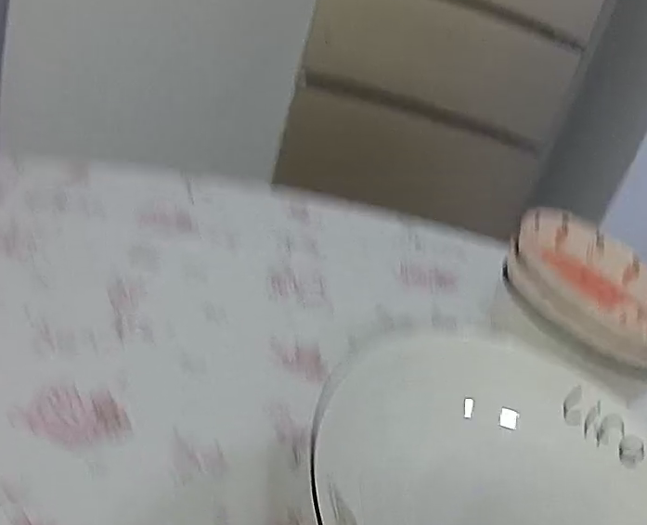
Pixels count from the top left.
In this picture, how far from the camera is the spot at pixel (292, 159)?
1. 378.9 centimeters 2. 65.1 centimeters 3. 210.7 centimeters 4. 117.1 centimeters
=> 4. 117.1 centimeters
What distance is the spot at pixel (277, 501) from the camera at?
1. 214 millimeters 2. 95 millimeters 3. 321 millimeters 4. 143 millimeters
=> 1. 214 millimeters
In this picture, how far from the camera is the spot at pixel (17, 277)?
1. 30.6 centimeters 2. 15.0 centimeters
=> 1. 30.6 centimeters
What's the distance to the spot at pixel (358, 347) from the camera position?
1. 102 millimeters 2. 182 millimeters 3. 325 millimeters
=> 3. 325 millimeters
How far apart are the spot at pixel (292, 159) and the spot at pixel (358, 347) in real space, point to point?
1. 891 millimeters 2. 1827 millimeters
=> 1. 891 millimeters
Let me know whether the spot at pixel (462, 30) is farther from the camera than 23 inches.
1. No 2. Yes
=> 2. Yes
